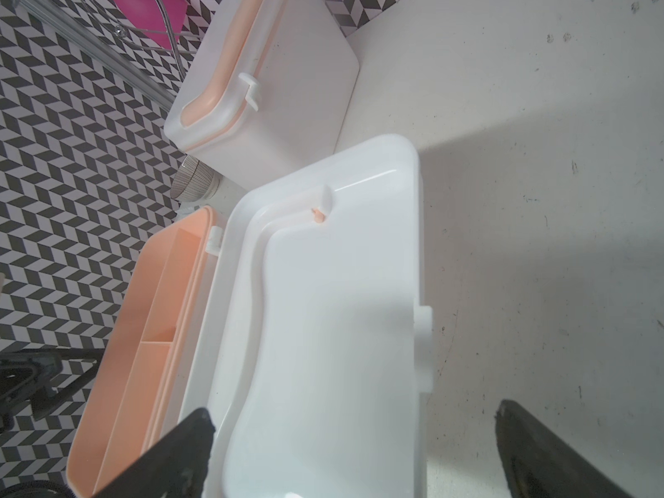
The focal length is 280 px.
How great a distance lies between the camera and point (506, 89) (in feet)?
0.823

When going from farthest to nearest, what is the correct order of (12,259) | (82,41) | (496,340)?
(82,41), (12,259), (496,340)

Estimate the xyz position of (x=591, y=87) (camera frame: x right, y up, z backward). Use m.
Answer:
(0.190, 0.111, -0.208)

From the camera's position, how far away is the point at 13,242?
0.521 metres

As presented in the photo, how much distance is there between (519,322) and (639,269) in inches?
2.61

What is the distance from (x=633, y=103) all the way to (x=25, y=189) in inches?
33.83

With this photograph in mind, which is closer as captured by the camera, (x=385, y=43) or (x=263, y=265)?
(x=263, y=265)

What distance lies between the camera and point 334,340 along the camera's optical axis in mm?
150

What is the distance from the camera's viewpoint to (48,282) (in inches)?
21.68

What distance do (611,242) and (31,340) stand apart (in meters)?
0.842

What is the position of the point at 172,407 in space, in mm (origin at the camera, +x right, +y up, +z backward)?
(-95, -89, -163)

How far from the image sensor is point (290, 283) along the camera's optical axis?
18.5 centimetres

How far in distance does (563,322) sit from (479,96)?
0.200 meters

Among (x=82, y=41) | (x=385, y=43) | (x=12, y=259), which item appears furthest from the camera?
(x=82, y=41)

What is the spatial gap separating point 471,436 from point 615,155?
0.635ft

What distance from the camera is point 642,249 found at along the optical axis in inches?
6.22

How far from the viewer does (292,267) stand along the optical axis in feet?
0.619

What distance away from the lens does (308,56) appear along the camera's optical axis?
0.329 meters

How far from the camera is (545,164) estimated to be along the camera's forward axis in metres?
0.207

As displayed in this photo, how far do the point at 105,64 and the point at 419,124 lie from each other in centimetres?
73.8

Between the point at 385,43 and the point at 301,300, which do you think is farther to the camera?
the point at 385,43

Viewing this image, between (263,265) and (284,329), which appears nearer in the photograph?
(284,329)

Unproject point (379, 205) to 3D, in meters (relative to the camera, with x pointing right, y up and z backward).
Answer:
(0.027, 0.022, -0.158)
